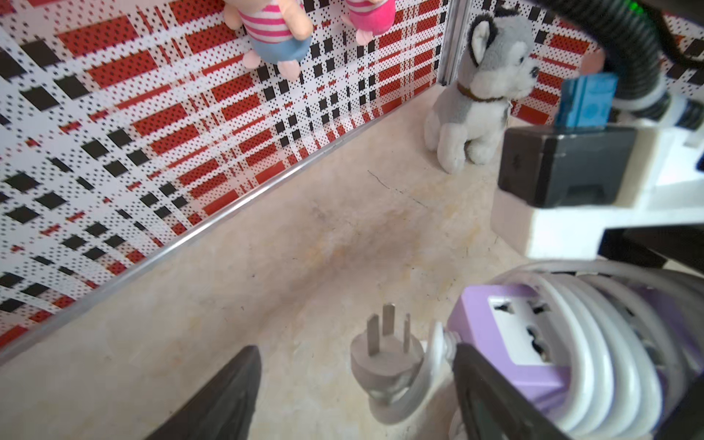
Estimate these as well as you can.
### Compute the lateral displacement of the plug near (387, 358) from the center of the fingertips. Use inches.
0.6 inches right

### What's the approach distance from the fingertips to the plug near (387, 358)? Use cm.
1.2 centimeters

